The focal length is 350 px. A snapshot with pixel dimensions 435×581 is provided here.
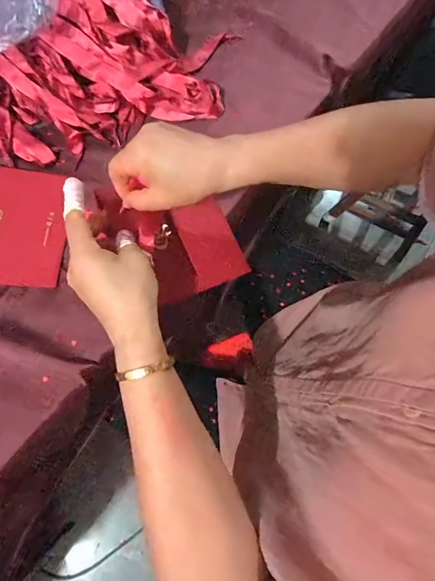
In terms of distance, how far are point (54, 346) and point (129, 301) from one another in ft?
0.444

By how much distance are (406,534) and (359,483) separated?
3.6 cm

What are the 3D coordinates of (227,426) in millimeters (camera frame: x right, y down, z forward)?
(10, 176, 498)

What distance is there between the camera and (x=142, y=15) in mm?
422

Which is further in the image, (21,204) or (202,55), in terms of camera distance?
(202,55)

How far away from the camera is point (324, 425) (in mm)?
305

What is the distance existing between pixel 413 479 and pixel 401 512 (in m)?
0.018

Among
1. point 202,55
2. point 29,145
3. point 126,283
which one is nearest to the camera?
point 126,283

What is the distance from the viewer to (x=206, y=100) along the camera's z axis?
1.477 ft

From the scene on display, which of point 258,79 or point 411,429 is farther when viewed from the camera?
point 258,79

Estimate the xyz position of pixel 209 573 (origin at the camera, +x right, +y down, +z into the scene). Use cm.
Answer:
(-0.7, 17.8, 24.9)

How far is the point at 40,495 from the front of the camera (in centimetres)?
46.6

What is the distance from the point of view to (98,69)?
1.353 feet

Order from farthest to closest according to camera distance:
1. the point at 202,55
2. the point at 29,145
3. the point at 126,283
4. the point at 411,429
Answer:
the point at 202,55, the point at 29,145, the point at 126,283, the point at 411,429

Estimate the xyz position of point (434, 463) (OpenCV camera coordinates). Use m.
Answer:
(0.114, 0.089, 0.209)

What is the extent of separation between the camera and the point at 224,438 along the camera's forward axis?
48.8 centimetres

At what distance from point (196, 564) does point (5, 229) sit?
35.9 cm

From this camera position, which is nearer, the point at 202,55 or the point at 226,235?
the point at 226,235

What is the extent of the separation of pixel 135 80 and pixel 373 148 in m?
0.306

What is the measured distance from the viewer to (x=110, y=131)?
1.446 feet

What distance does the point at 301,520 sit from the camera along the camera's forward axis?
27.0 centimetres

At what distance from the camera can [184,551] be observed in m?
0.250

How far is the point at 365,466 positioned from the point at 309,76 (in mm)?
485
